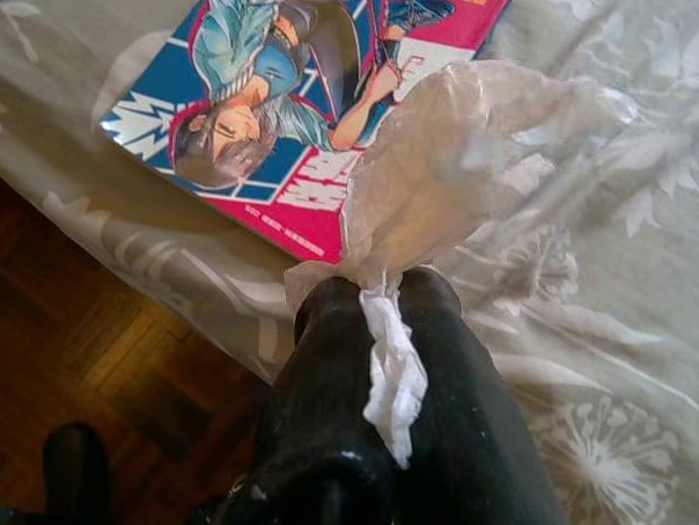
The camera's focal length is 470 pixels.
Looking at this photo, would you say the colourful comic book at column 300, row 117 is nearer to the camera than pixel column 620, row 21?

Yes

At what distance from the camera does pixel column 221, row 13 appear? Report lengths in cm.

Somewhere near 25.8 cm.

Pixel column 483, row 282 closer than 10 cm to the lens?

No

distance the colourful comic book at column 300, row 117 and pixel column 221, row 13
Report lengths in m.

That's roughly 0.075 m.

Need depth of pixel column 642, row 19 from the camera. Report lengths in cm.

Depth: 29.3 cm.

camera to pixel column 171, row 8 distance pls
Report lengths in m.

Pixel column 171, row 8 sits about 0.261 m away.

